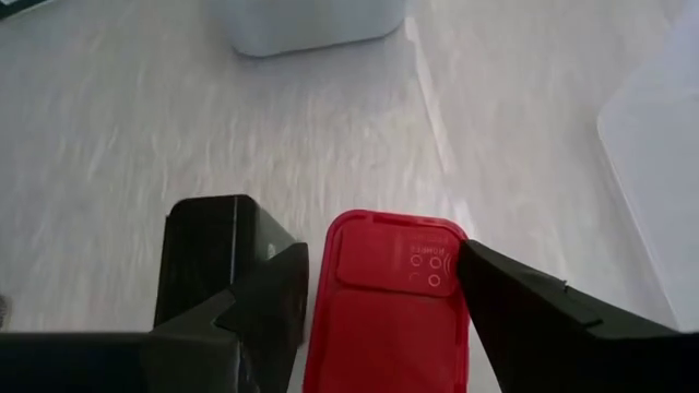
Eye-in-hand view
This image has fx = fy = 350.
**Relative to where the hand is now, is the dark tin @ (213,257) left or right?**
left

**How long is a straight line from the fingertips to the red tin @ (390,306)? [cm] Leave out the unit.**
1.4

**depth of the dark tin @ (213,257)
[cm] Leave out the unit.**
11.4

